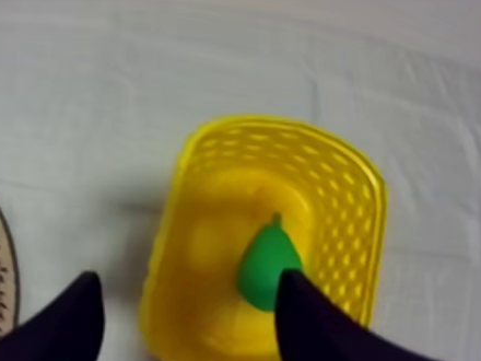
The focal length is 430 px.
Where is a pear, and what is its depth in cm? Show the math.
Pixel: (267, 263)
Opposite edges: (246, 300), (288, 237)
Size in the image = √((288 − 246)² + (300 − 237)²) = 76 px
Real size ≈ 7.0 cm
Depth = focal length × real size ÷ size in the image = 430 × 7.0 ÷ 76 = 39.6 cm
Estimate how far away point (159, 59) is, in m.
0.446
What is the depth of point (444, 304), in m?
0.428
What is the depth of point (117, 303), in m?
0.389
